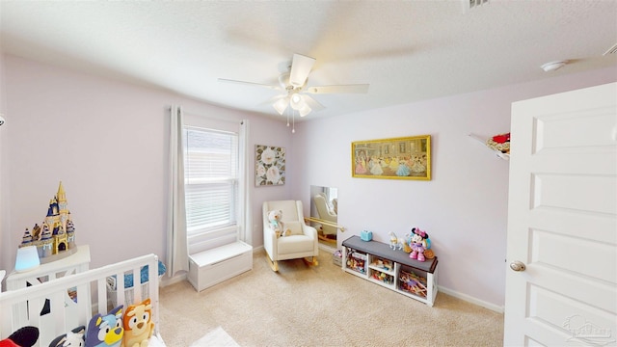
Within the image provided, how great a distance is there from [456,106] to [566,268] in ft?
5.59

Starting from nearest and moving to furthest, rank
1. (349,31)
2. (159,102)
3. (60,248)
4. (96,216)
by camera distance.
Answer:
(349,31) → (60,248) → (96,216) → (159,102)

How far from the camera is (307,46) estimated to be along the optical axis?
1.34m

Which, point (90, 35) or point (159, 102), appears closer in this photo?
point (90, 35)

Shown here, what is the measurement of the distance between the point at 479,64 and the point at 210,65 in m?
2.10

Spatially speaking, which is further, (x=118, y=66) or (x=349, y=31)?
(x=118, y=66)

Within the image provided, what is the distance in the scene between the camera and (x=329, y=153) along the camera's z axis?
10.8 ft

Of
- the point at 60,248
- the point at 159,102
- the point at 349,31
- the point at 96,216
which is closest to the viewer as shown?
the point at 349,31

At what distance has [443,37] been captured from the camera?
1240 millimetres

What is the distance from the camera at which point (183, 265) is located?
7.90 ft

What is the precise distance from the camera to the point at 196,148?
2.65m

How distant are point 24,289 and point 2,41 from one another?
1.62 m

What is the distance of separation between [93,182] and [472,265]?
3854mm

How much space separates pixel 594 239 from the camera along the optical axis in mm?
933

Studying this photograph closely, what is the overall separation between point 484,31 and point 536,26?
0.25 meters

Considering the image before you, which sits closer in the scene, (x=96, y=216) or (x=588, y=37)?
(x=588, y=37)

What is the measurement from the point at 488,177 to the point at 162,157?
348 centimetres

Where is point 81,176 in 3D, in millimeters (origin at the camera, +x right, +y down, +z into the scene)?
(-2054, 31, 1827)

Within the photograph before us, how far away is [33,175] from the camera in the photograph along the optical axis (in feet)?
5.33

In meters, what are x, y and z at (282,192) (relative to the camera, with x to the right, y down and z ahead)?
(-0.47, 0.34, 3.70)

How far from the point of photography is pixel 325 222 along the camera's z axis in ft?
11.1

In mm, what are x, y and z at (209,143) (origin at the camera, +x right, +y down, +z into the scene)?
(-1360, -418, 2779)

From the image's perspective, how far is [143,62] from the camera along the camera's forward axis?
62.9 inches
